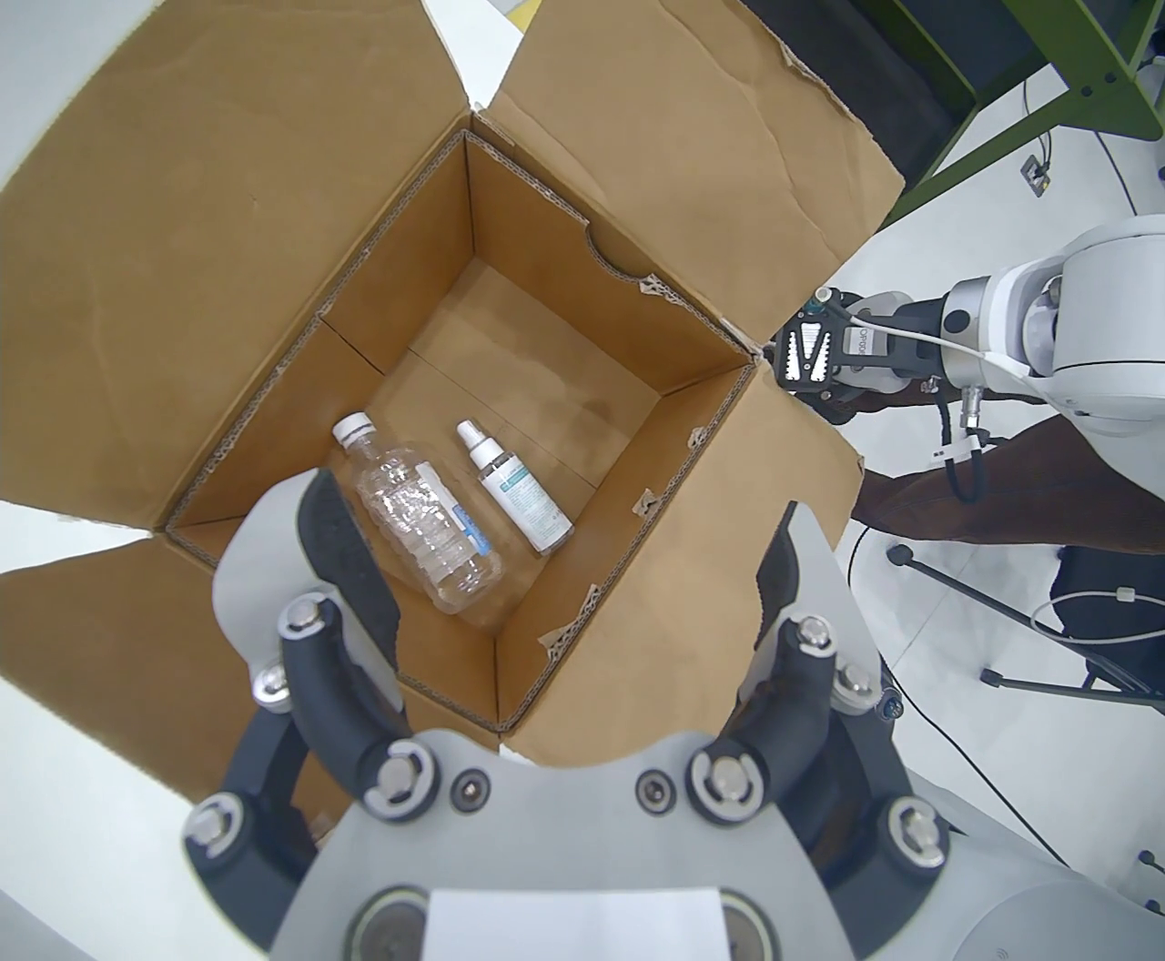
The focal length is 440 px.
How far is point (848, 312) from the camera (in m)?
0.285
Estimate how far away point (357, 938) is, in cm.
4.5
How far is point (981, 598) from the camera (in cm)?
105.4
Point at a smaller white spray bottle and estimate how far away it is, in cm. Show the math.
Position in the image: (518, 501)
Edge pixels: (461, 422), (559, 543)
Size in the image = sqrt((559 - 461)^2 + (543 - 422)^2) = 156 px
Real size: about 13.9 cm
Distance = focal length * real size / size in the image = 440 * 13.9 / 156 = 39.2 cm
